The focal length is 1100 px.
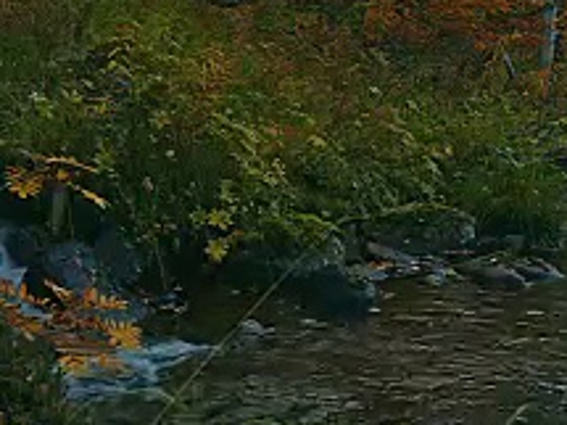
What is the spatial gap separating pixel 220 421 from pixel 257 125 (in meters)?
4.27

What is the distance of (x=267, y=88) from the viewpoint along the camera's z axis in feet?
37.0

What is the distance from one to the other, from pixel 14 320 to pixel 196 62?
597 centimetres

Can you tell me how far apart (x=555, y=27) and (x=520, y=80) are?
2368 millimetres

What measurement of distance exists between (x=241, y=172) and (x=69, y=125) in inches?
53.7

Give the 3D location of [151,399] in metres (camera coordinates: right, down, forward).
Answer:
(-0.73, 1.06, 6.42)

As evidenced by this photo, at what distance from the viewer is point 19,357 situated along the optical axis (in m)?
4.91

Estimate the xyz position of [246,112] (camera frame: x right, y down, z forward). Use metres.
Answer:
(-0.31, -0.89, 9.99)

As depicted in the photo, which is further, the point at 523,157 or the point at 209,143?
the point at 523,157

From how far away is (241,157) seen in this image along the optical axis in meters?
8.95

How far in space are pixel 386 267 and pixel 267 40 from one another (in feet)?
16.9

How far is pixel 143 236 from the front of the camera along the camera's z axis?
874 cm

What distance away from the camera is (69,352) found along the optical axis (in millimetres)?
4210

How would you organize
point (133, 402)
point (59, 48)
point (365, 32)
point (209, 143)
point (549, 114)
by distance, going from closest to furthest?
point (133, 402) → point (209, 143) → point (59, 48) → point (549, 114) → point (365, 32)

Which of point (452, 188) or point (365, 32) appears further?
point (365, 32)

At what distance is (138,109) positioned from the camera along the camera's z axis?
29.5ft

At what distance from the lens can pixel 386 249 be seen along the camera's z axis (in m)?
10.4

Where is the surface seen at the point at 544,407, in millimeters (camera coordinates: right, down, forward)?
(1540, 1157, 6389)

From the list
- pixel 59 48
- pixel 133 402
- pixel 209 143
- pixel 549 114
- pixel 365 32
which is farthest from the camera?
pixel 365 32

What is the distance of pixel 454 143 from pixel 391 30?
21.7 ft

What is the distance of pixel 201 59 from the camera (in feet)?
35.1

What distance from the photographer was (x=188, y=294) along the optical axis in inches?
345
